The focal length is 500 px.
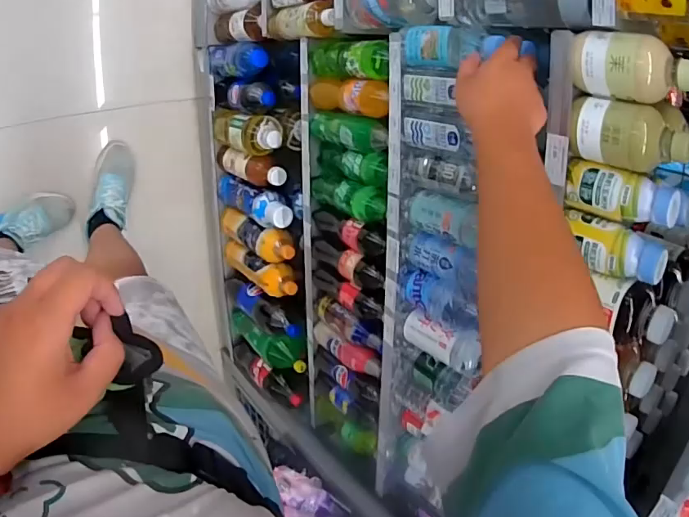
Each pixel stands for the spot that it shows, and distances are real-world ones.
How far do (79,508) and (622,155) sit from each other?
528mm

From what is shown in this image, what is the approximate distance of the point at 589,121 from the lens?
1.463 feet

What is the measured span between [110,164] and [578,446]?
1217 millimetres

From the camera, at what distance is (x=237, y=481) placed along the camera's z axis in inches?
13.95

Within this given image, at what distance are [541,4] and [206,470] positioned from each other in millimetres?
587

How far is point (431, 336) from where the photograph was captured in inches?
30.02

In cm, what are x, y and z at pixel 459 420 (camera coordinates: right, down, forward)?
(8.2, 11.5, 33.8)

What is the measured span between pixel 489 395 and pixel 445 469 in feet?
0.232

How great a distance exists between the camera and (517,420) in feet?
0.931

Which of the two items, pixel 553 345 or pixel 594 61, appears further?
pixel 594 61

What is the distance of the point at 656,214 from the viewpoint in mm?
427

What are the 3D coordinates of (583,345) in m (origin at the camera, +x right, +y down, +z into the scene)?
(0.156, 0.058, 0.298)

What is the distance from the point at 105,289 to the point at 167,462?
128 mm

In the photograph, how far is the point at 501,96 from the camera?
1.471 feet

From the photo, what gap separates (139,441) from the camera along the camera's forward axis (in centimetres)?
31.8

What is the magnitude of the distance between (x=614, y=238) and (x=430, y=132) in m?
0.294

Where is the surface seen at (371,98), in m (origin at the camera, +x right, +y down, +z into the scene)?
(0.043, -0.257, 0.780)

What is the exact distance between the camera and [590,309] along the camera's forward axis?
32.3 centimetres

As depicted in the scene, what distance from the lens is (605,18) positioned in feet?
1.291
